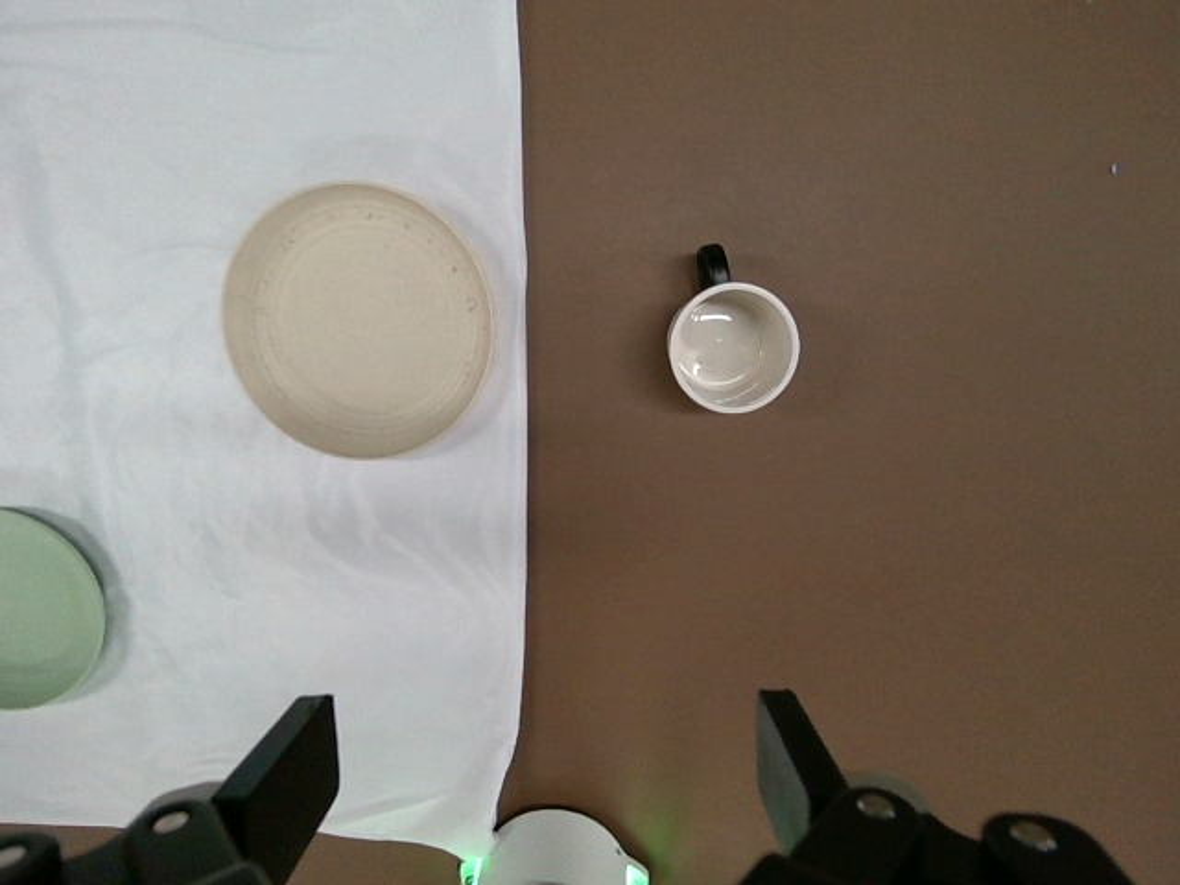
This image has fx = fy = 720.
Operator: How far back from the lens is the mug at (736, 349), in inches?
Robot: around 23.6 in
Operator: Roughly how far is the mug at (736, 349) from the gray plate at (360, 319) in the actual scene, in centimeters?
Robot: around 31.8 cm
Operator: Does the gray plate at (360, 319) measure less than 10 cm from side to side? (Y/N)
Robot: N
